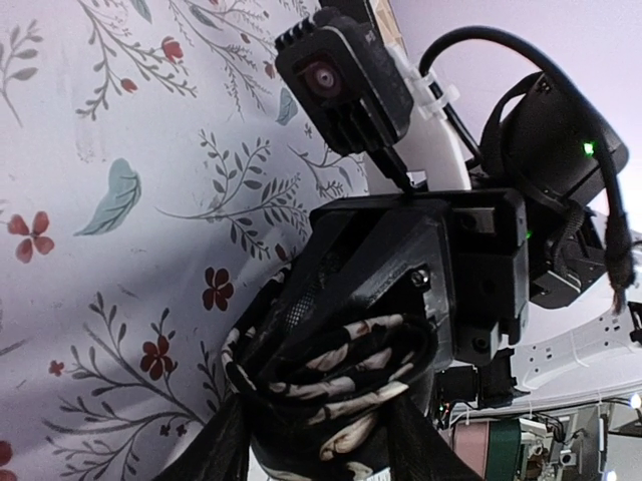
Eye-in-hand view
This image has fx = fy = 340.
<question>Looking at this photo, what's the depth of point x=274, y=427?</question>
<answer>7.7 centimetres</answer>
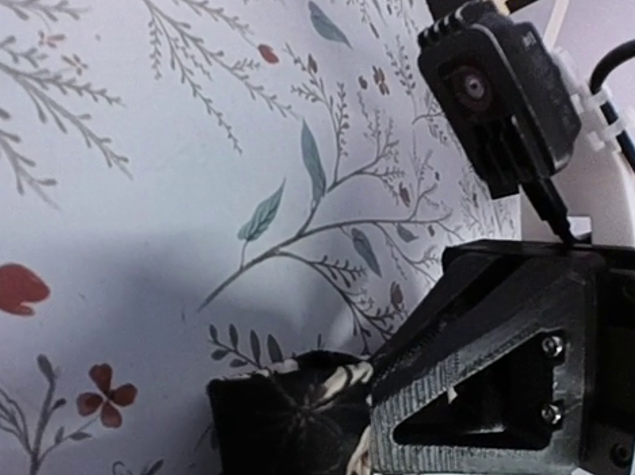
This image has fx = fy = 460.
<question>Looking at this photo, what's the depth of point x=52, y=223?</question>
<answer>7.5 centimetres</answer>
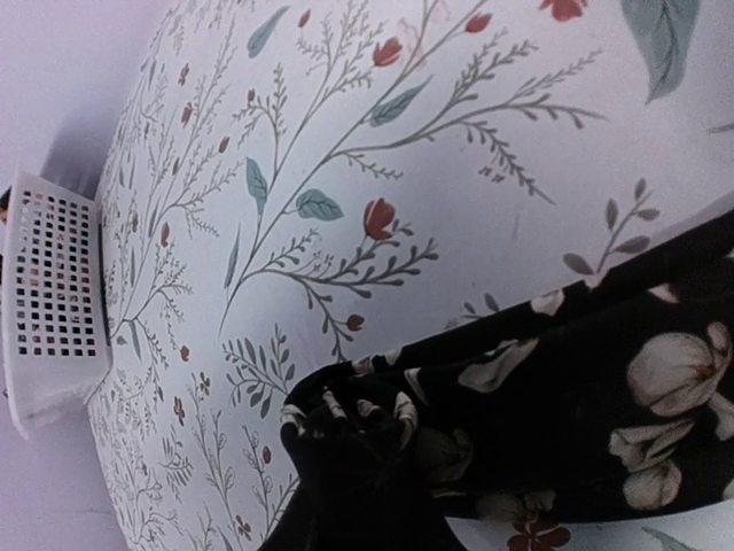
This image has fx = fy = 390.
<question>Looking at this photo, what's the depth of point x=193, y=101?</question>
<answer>20.4 centimetres</answer>
